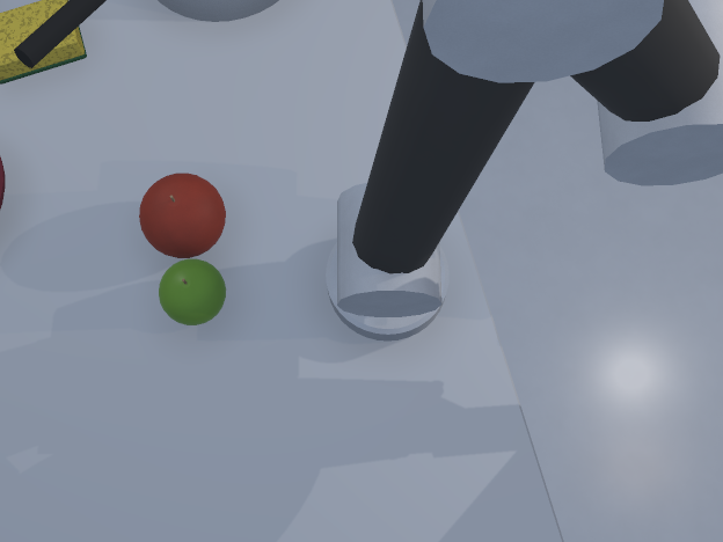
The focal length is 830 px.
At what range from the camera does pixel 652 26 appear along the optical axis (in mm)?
312

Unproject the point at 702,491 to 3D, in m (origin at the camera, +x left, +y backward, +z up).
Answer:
(-0.538, -1.347, -0.349)

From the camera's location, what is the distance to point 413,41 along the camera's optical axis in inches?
15.59

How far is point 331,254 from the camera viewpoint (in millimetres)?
770

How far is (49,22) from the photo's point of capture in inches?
28.67

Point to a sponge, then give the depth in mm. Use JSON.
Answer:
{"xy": [14, 30], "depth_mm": 849}

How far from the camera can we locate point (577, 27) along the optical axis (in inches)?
12.28

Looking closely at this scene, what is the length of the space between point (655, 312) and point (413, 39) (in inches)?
45.52

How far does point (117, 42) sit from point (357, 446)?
0.50 m

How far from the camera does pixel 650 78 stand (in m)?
0.41

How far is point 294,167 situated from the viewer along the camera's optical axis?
83.3 centimetres

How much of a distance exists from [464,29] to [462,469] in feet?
1.67

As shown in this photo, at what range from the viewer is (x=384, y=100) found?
2.803ft

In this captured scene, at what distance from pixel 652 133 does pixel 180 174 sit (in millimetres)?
443

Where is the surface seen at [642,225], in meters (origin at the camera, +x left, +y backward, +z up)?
(-0.492, -1.482, 0.081)
